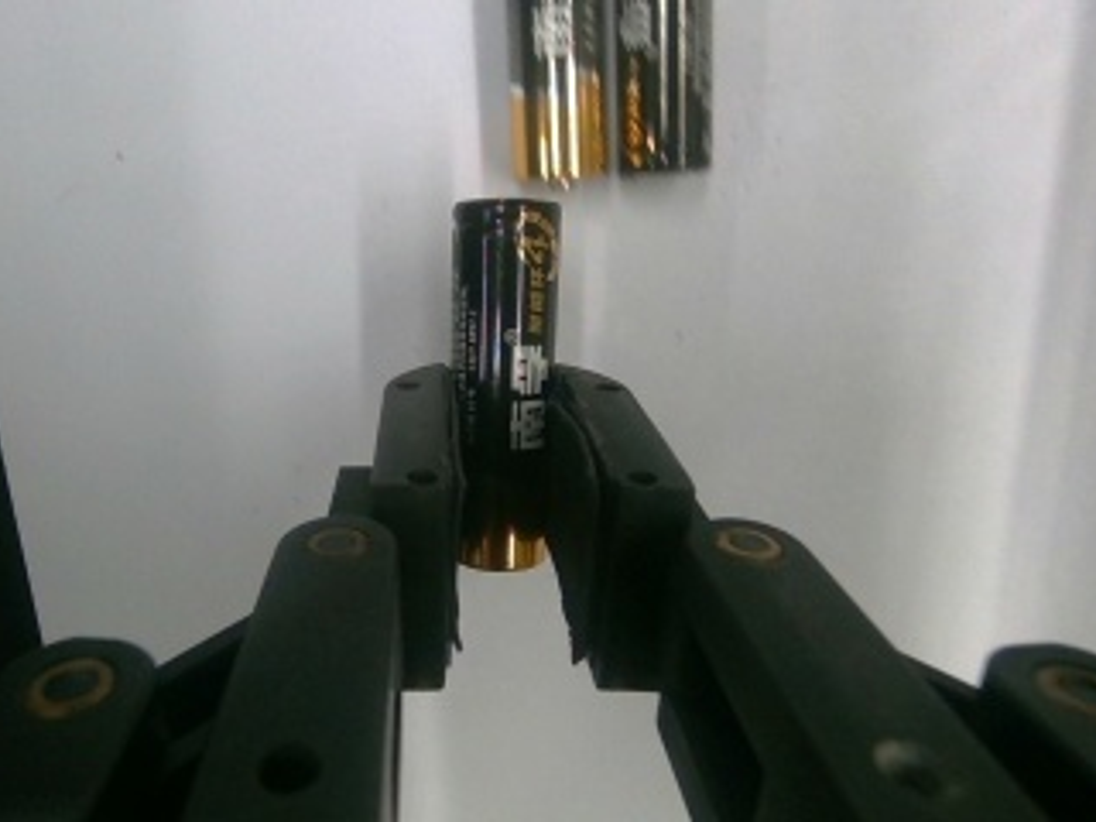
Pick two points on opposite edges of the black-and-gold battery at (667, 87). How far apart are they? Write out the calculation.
Real span ~ 1.3 cm
Edge pixels: (618, 87), (707, 87)
Apparent span = 707 - 618 = 89 px
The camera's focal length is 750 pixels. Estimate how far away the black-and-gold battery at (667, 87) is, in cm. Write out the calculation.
Depth = focal length * real span / apparent span = 750 * 1.3 / 89 = 11.0 cm
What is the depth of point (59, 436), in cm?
13.1
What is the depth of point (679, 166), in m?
0.111
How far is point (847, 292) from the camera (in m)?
0.129
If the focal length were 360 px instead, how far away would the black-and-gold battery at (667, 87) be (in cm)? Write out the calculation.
Depth = focal length * real span / apparent span = 360 * 1.3 / 89 = 5.3 cm
